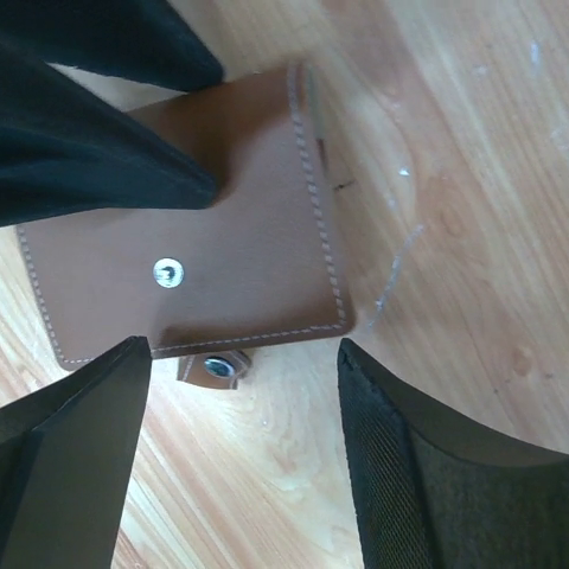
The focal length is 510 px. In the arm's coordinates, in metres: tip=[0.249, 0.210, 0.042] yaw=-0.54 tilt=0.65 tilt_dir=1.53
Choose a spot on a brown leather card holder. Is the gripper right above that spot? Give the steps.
Brown leather card holder: pixel (212, 279)
Where the gripper would land: (238, 348)
Gap right in the picture: about -0.007 m
Gap up in the picture: about 0.020 m
Picture right, in the arm's axes = (cos(yaw), sin(yaw)) = (cos(-0.54), sin(-0.54)) = (0.858, -0.514)
Picture up, in the arm's axes = (-sin(yaw), cos(yaw)) = (0.514, 0.858)
Move = gap right * picture right + gap up * picture up = -0.007 * (0.858, -0.514) + 0.020 * (0.514, 0.858) = (0.004, 0.021) m
Goal = tip + move = (0.249, 0.210) + (0.004, 0.021) = (0.253, 0.231) m
Distance to move = sqrt(0.004^2 + 0.021^2) = 0.021 m
Lined up (within 0.02 m)? 0.021 >= 0.02, so no
